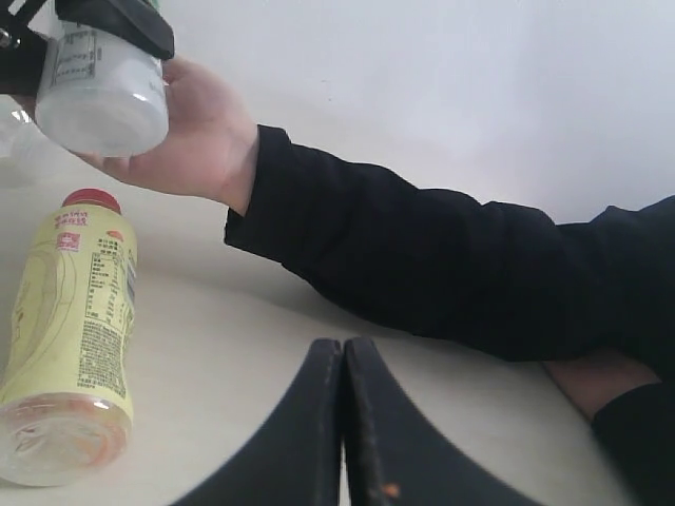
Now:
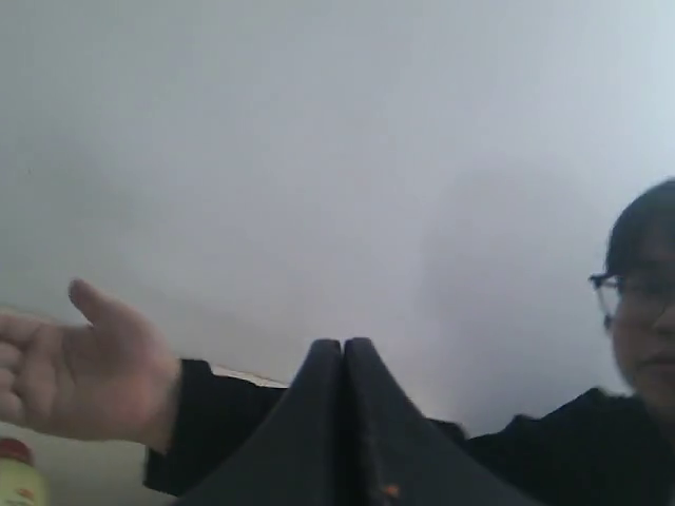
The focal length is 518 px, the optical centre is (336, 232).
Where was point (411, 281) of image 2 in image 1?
[515, 57]
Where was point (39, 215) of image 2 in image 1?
out of view
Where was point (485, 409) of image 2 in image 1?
[582, 200]
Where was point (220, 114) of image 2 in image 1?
out of view
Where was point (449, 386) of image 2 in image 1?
[546, 176]
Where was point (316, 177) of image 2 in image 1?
out of view
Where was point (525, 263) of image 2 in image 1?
[659, 30]
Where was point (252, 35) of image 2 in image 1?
out of view
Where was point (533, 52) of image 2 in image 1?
out of view
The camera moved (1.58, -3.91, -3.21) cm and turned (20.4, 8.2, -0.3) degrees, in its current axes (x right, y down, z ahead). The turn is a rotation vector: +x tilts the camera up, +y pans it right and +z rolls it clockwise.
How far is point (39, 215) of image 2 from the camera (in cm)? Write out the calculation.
In image 1: out of view, so can't triangulate
Depth by eye ~ 61.0 cm
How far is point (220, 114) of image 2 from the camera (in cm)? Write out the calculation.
In image 1: out of view, so can't triangulate
Depth by eye ~ 60.9 cm
